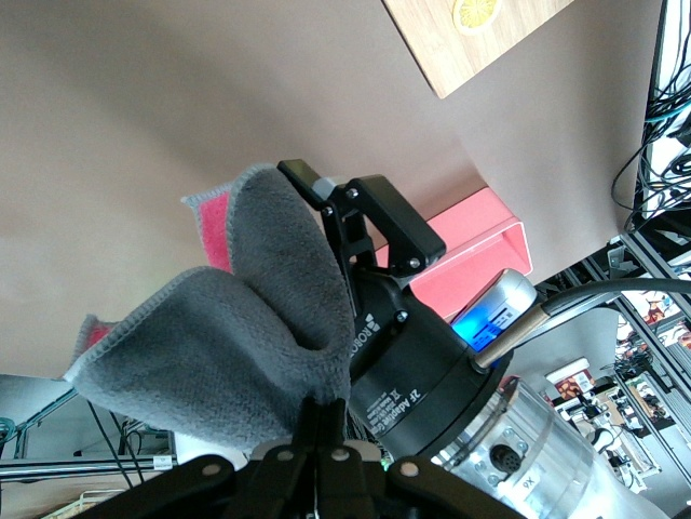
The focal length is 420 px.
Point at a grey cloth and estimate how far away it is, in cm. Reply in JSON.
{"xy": [217, 361], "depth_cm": 16.8}
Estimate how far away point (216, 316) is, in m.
0.168
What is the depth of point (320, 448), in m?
0.123
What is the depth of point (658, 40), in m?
0.634
